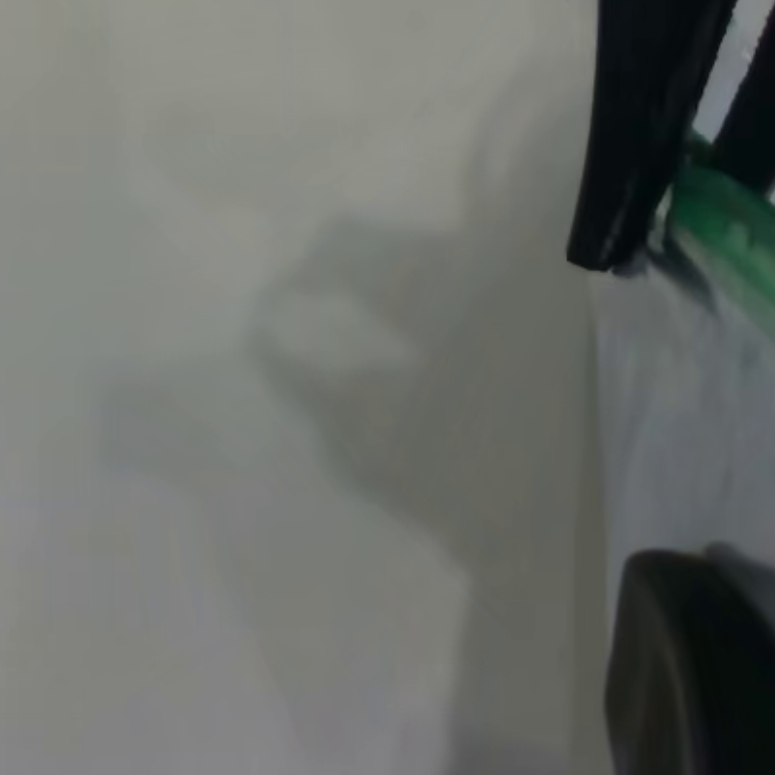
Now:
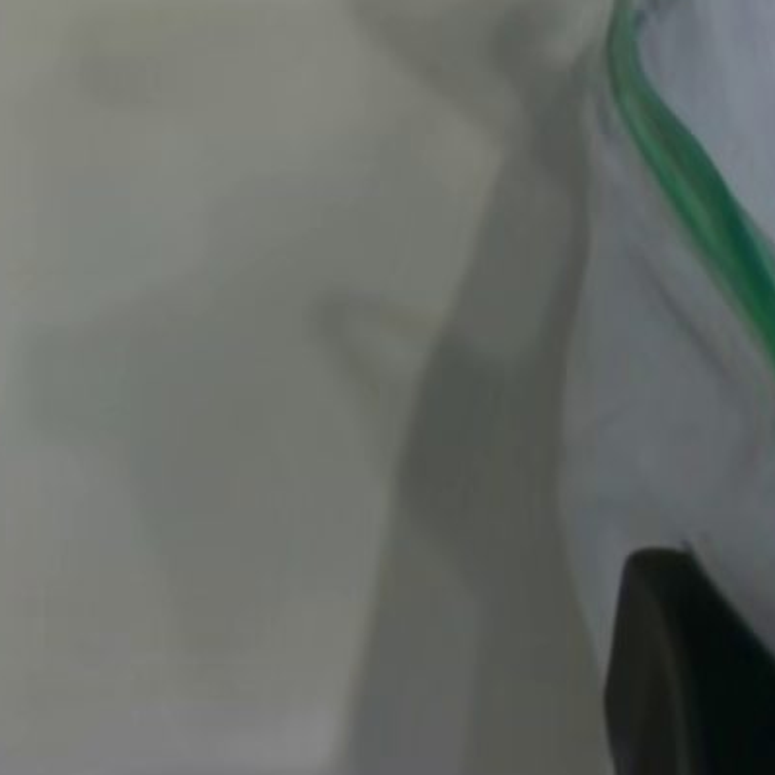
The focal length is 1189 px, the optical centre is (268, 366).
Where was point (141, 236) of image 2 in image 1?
[232, 359]
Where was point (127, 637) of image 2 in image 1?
[254, 737]
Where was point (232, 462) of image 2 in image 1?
[335, 562]
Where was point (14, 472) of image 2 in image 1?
[137, 588]
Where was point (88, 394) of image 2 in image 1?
[197, 510]
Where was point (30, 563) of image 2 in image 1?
[158, 673]
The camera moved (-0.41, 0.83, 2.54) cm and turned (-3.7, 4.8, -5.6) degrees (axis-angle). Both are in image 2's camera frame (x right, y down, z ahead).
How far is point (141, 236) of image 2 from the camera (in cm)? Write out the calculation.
In image 1: (232, 359)
Lens distortion: small
Corrected for the turn = (232, 359) rotated by (3.7, -4.8, 5.6) degrees = (136, 273)
Parallax in y = 273 - 236 = 37 px
Pixels from centre = 273 - 366 = -93 px
Depth = (focal length × move down - pixels from centre × move ahead) / parallax = (1189 × 0.83 - (-93) × 2.54) / 37 = (986.87 - (-236.22)) / 37 = 1223.09 / 37 = 33.1 cm
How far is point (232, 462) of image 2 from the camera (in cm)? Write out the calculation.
In image 1: (335, 562)
Lens distortion: small
Corrected for the turn = (335, 562) rotated by (3.7, -4.8, 5.6) degrees = (220, 485)
Parallax in y = 485 - 462 = 23 px
Pixels from centre = 485 - 366 = 119 px
Depth = (focal length × move down - pixels from centre × move ahead) / parallax = (1189 × 0.83 - 119 × 2.54) / 23 = (986.87 - 302.26) / 23 = 684.61 / 23 = 29.8 cm
